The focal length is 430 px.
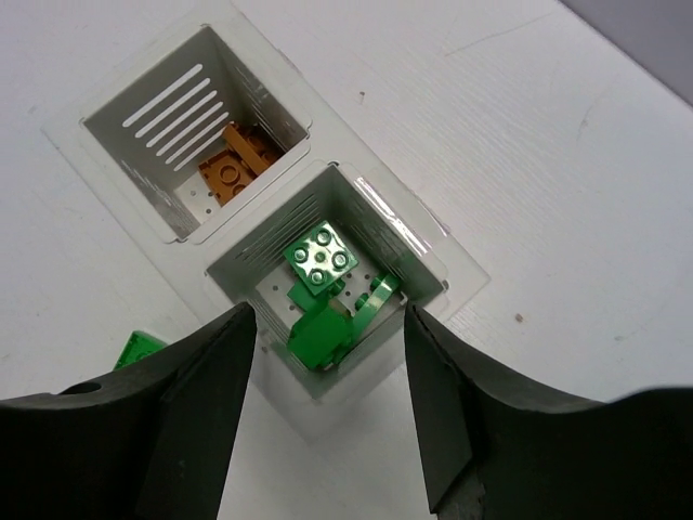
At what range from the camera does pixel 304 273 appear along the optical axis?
0.781 ft

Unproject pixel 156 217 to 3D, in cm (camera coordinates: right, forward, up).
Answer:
(-8.4, 18.6, 2.2)

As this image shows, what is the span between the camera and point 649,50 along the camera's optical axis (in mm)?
317

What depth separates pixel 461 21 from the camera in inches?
13.30

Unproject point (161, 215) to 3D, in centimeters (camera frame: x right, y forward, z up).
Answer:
(-8.4, 19.2, 2.3)

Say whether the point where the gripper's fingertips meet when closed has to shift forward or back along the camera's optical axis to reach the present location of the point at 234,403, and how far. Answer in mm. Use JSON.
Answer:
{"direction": "back", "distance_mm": 25}

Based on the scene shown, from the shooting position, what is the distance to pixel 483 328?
309 millimetres

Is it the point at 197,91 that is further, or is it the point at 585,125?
the point at 585,125

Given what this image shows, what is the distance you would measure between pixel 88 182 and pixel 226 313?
11.0 centimetres

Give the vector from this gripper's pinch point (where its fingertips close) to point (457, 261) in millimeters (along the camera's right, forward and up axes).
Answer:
(54, 36, 19)

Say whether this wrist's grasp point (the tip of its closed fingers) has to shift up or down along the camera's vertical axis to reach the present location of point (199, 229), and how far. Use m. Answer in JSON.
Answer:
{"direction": "up", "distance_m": 0.033}

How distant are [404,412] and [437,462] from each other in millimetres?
213

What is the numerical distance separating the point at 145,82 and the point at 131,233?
0.074 metres

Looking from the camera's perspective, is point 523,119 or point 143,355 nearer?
point 143,355

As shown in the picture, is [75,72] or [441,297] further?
[75,72]

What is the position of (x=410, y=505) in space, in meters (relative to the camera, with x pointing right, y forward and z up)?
(0.045, 0.295, -0.167)

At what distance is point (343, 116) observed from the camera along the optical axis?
329 millimetres

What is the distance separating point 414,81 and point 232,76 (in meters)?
0.157

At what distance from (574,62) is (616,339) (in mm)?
218

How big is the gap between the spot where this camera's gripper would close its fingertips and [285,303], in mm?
154

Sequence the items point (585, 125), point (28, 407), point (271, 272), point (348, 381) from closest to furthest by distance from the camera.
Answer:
point (28, 407) → point (348, 381) → point (271, 272) → point (585, 125)

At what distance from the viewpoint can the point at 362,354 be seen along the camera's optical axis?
189 mm

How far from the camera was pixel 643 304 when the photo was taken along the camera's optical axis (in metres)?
0.311

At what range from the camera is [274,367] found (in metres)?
0.179

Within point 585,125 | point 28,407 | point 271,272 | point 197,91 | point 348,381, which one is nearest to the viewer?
point 28,407

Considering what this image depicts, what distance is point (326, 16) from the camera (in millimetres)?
339

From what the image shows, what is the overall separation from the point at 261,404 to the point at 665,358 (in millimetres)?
296
